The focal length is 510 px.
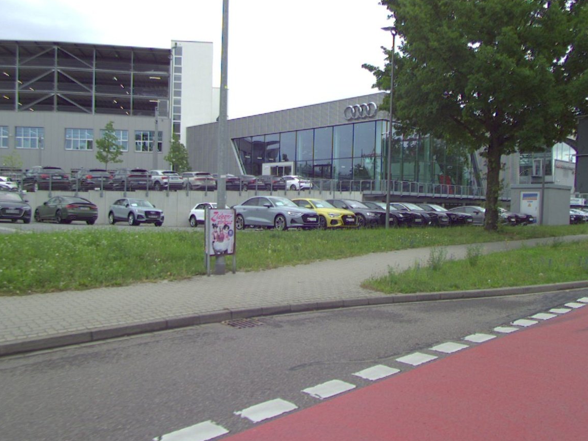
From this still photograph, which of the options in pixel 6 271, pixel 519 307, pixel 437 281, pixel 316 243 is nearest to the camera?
pixel 6 271

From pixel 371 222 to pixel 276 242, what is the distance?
10232mm

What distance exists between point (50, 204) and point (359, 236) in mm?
16186

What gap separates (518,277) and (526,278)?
18cm

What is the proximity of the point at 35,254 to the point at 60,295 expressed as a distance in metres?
1.95

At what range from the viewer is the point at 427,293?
359 inches

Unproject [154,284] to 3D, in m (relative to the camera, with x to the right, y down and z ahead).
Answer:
(-2.41, 1.06, 8.65)

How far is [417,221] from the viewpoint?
82.7ft

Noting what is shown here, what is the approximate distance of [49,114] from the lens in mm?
70510

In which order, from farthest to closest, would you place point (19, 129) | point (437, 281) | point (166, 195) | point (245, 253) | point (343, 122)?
1. point (19, 129)
2. point (343, 122)
3. point (166, 195)
4. point (245, 253)
5. point (437, 281)

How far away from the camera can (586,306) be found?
28.3 feet

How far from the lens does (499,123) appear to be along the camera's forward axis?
2427 cm

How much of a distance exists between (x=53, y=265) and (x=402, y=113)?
19012mm

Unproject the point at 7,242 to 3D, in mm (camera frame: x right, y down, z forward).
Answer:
(-5469, 411, 9341)

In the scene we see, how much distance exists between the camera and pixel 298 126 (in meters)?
56.7

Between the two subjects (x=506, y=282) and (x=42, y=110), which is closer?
(x=506, y=282)

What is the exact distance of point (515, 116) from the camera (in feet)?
73.2

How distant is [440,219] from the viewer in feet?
86.9

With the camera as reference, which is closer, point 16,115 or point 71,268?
point 71,268

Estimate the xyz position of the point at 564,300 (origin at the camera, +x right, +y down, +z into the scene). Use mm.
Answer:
(4606, 1307, 9139)

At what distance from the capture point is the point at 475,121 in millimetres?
23346

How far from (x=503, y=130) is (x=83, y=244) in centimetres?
1930

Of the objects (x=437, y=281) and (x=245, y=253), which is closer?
(x=437, y=281)
